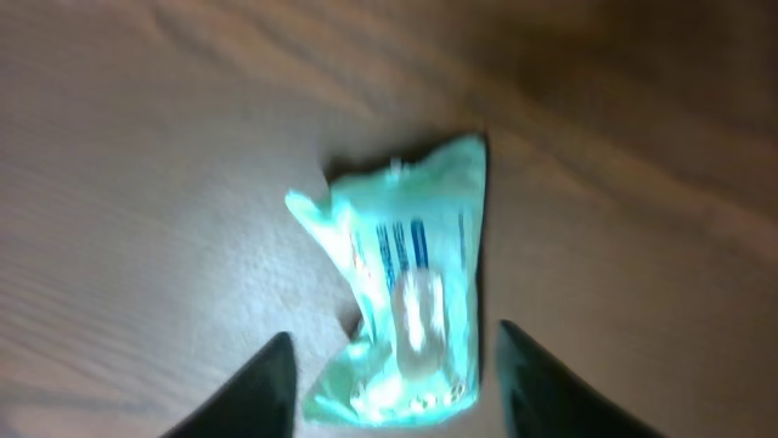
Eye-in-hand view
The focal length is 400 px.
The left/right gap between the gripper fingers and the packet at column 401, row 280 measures 6 mm right.
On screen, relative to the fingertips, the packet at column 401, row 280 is higher.
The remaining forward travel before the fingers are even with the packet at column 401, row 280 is 46 mm.
